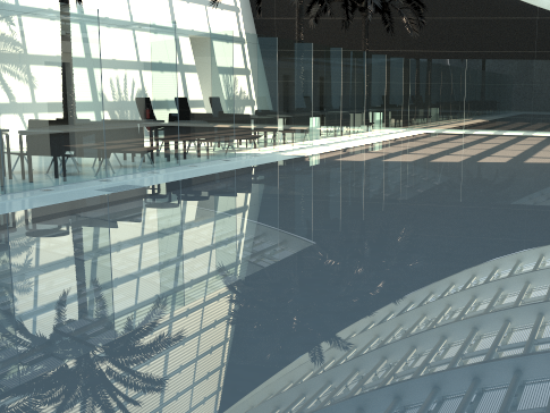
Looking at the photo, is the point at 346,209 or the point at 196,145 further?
the point at 196,145

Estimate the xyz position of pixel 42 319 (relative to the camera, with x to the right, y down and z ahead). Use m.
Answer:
(-1.56, 0.77, 6.79)

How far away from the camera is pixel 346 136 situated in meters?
30.7

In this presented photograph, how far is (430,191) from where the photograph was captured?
51.1ft

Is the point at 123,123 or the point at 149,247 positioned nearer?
the point at 149,247

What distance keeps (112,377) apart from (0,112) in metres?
9.43

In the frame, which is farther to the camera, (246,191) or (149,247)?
(246,191)

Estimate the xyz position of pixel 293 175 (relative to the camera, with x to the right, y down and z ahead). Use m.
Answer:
(0.34, -0.55, 18.27)

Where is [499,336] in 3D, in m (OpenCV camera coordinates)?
(1.44, 0.83, 6.23)

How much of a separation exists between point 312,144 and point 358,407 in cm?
2284

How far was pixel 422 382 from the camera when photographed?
17.1 feet

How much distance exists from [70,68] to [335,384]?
37.8ft

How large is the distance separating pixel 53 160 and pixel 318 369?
34.8 feet

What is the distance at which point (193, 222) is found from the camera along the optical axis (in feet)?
38.4

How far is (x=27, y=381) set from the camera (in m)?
5.32

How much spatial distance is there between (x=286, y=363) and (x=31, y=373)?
4.59ft

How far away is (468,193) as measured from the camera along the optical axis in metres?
15.3

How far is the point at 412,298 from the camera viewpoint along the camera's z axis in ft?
24.3

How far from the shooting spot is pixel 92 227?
11.3 meters

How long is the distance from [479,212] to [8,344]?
7976mm

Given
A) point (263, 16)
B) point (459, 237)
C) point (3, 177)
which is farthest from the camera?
point (263, 16)

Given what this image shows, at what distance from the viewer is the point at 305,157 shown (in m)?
23.2

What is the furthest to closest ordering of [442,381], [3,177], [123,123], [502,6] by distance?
[502,6], [123,123], [3,177], [442,381]
